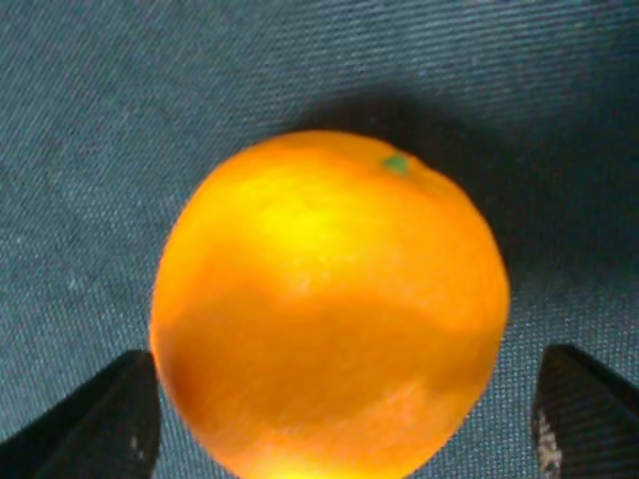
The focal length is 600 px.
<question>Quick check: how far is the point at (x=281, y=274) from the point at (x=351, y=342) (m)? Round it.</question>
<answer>roughly 0.02 m</answer>
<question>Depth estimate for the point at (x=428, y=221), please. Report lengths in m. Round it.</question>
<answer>Maybe 0.12 m.</answer>
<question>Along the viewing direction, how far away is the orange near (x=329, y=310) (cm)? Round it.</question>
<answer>Roughly 11 cm from the viewpoint.</answer>
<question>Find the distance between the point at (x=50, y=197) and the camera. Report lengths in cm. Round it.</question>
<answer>Depth: 18 cm.</answer>
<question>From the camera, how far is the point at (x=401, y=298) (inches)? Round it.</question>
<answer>Approximately 4 in.</answer>
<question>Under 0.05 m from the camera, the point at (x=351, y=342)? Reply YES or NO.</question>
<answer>NO</answer>
